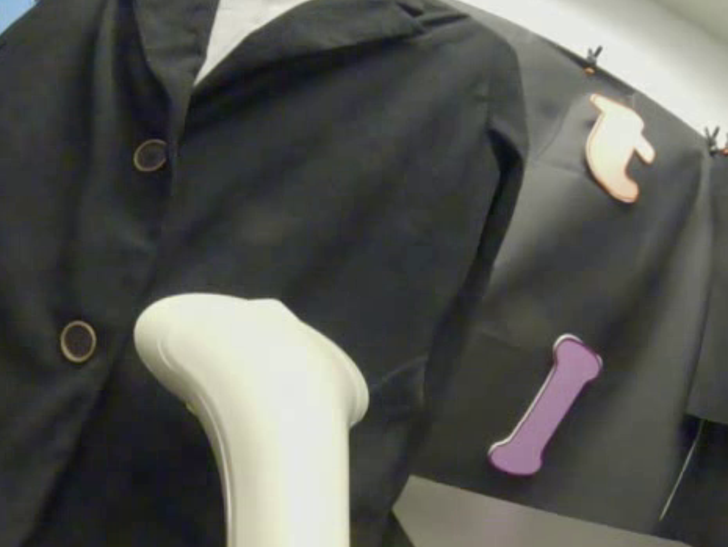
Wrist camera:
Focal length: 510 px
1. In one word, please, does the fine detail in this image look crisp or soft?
Soft
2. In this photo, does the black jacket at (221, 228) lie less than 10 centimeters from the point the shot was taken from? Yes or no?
No.
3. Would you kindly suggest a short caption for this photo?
Dark jacket beside cut-out letters
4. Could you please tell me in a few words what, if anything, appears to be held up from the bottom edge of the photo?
A white device with a curved head
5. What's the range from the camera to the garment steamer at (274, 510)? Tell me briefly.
The garment steamer at (274, 510) lies at roughly 10.2 centimeters from the camera.
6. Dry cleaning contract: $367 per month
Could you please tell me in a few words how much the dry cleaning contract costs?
$367 per month
